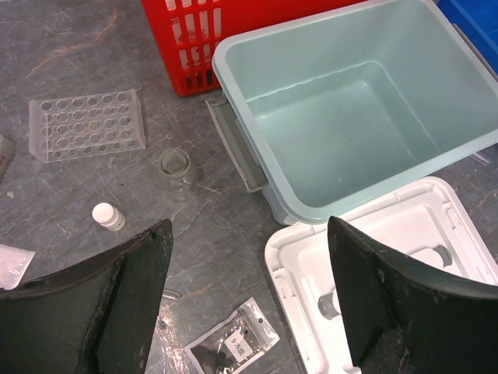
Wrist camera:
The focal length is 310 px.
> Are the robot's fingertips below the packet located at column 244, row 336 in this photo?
No.
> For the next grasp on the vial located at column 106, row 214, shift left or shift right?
Easy: left.
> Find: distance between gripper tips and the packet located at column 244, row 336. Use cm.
26 cm from the fingertips.
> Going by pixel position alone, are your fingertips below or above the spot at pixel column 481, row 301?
In the 2D image, the fingertips are above the spot at pixel column 481, row 301.
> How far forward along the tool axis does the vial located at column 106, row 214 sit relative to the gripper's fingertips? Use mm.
The vial located at column 106, row 214 is 118 mm ahead.
